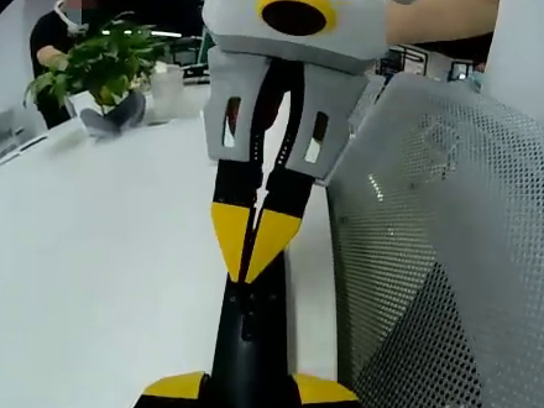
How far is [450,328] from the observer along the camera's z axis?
0.334ft

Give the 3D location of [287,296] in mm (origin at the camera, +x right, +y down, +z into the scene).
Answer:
(11, 60, 164)

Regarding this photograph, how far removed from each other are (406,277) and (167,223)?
0.671 feet

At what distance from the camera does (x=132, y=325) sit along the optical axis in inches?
5.31

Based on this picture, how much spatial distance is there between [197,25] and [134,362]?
6781 millimetres

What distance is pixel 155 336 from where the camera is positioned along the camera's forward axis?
13.0 centimetres

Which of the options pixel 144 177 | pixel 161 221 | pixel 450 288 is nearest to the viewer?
pixel 450 288

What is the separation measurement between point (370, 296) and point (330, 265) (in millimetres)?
39

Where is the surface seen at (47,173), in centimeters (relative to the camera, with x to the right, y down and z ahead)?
(-42.7, -8.0, 36.6)

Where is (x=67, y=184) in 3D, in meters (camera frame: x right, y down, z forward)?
(-0.313, -0.044, 0.314)

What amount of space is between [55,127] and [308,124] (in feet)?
4.21

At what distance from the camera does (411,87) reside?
8.40 inches

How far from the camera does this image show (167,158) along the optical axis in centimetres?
37.2

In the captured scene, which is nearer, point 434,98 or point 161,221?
point 434,98

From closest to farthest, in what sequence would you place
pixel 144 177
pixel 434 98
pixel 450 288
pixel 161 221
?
pixel 450 288 → pixel 434 98 → pixel 161 221 → pixel 144 177

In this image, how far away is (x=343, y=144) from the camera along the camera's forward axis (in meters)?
0.13

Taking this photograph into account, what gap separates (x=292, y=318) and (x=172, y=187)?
21.4cm

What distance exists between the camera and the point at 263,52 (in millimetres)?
118

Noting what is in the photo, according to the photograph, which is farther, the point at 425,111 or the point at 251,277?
the point at 425,111

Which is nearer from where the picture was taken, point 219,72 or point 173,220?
point 219,72

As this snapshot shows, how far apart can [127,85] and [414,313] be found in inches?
28.17

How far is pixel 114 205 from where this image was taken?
258 mm

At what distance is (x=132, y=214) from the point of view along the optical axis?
0.24 m
